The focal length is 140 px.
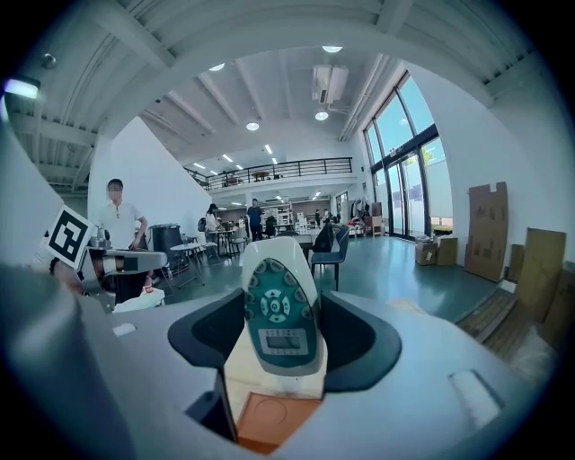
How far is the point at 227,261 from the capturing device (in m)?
3.156

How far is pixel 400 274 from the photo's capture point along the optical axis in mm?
1649

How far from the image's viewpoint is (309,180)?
5754 mm

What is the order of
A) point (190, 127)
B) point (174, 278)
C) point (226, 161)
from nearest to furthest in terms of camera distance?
1. point (174, 278)
2. point (190, 127)
3. point (226, 161)

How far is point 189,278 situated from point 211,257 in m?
1.500

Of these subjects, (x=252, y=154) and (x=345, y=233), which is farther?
(x=252, y=154)

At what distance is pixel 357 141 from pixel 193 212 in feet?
21.975

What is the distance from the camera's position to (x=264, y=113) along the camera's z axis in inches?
202.67

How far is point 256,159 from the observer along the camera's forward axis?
683.8 cm

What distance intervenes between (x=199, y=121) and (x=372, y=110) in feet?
23.414

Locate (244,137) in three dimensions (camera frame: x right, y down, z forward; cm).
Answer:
(-204.4, -445.2, 590.0)

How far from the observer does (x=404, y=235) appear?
325.0 centimetres

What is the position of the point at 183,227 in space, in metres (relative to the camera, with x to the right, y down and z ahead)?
(-2.813, 0.039, 3.228)

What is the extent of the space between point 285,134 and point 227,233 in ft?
17.692

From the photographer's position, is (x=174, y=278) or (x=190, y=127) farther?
(x=190, y=127)

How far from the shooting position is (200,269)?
2607 millimetres

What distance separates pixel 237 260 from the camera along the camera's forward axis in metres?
3.256

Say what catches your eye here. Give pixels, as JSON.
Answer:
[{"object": "white remote control", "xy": [280, 309]}]
